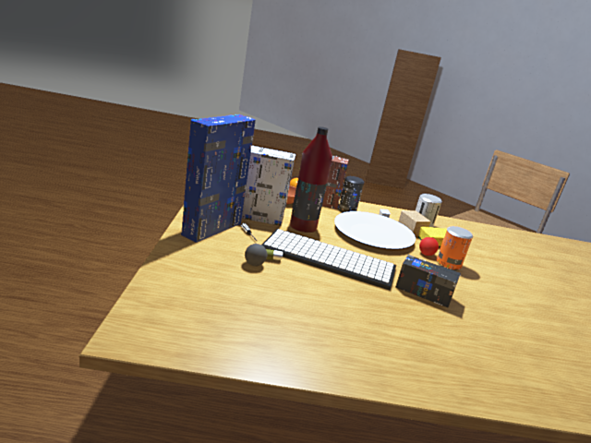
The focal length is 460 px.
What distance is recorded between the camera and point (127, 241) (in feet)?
8.839

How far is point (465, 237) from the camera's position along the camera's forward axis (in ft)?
4.233

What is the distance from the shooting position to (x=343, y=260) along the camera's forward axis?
1.229m

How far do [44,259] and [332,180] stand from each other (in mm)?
1662

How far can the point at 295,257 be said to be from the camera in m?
1.212

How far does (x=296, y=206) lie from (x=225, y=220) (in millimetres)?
221

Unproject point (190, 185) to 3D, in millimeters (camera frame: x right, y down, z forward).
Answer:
(-266, -90, 1168)

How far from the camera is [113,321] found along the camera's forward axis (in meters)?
0.871

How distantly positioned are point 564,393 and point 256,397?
3.785 ft

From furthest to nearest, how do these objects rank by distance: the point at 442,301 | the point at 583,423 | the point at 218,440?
the point at 218,440
the point at 442,301
the point at 583,423

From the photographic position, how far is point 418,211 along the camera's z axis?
1568 millimetres

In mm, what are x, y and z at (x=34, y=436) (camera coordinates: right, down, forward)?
(-831, 684, 1467)

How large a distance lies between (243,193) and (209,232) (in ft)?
0.514

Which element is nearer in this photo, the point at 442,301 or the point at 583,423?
the point at 583,423

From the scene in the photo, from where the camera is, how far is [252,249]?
112.6cm

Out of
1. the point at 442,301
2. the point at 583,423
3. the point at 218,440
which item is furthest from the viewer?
the point at 218,440

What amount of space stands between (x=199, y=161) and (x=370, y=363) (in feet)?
2.029

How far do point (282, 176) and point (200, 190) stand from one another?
0.915ft

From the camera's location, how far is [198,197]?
3.819 feet

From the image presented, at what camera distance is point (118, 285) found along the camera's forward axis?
2.281m

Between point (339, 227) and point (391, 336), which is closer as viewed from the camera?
point (391, 336)

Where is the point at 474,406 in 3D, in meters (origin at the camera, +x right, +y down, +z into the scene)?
(0.324, 0.335, 0.834)

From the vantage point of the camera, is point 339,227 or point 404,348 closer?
point 404,348
